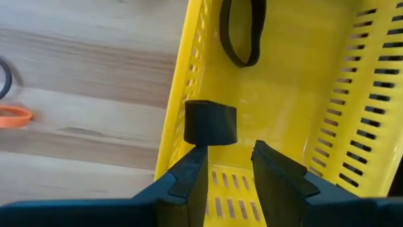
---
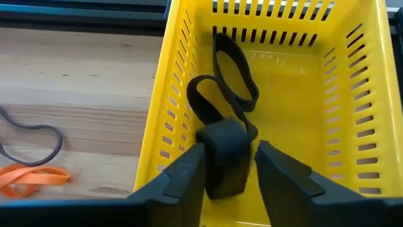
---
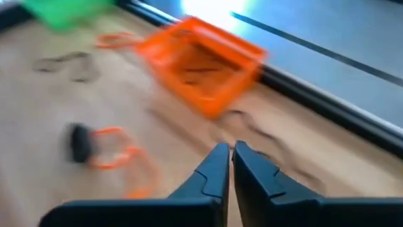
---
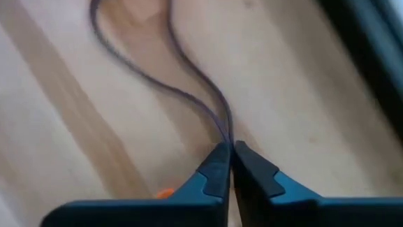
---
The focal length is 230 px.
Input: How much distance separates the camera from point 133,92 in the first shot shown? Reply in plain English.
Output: From where the picture was taken, point 133,92 in the first shot shown is about 5.8 inches away.
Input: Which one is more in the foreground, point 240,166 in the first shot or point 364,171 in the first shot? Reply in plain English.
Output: Of point 240,166 in the first shot and point 364,171 in the first shot, the shallower in depth is point 364,171 in the first shot.
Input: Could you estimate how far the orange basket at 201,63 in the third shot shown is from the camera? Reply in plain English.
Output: Looking through the camera, the orange basket at 201,63 in the third shot shown is about 14.2 inches away.
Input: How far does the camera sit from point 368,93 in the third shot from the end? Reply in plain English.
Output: Judging by eye, point 368,93 in the third shot from the end is 4.7 inches from the camera.
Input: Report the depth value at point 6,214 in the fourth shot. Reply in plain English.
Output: The camera is separated from point 6,214 in the fourth shot by 4.5 inches.
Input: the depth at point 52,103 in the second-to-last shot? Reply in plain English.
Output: The estimated depth of point 52,103 in the second-to-last shot from the camera is 13.5 inches.
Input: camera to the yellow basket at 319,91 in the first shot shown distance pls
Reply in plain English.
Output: The yellow basket at 319,91 in the first shot shown appears at a camera distance of 6.0 inches.
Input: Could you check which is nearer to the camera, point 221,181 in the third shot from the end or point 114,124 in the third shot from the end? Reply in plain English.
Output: Point 221,181 in the third shot from the end and point 114,124 in the third shot from the end differ in depth, and the closer of them is point 221,181 in the third shot from the end.
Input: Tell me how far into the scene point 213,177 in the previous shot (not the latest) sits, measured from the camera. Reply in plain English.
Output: The depth at point 213,177 in the previous shot (not the latest) is 2.7 inches.
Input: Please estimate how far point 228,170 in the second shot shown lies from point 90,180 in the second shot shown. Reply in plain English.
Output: A straight line from point 228,170 in the second shot shown to point 90,180 in the second shot shown would be 3.9 inches long.
